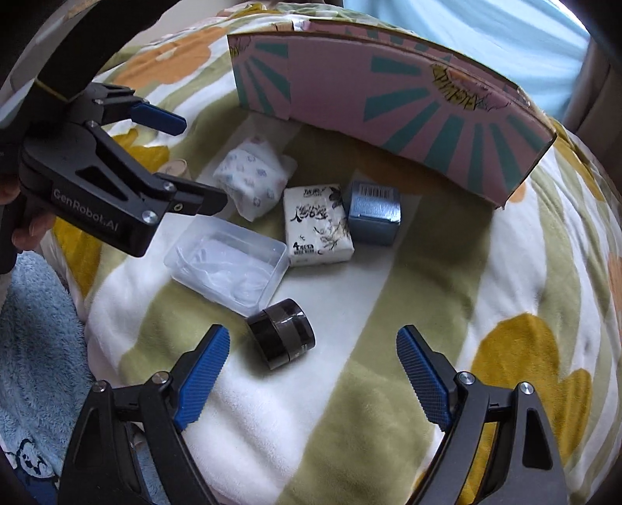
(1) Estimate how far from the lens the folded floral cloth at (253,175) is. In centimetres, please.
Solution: 16.9
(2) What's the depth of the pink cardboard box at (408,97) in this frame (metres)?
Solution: 0.138
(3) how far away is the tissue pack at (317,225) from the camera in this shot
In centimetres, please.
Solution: 16.8
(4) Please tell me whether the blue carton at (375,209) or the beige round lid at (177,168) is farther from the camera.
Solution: beige round lid
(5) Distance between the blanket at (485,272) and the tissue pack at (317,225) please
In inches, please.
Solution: 5.5
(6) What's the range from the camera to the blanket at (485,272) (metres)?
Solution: 0.154
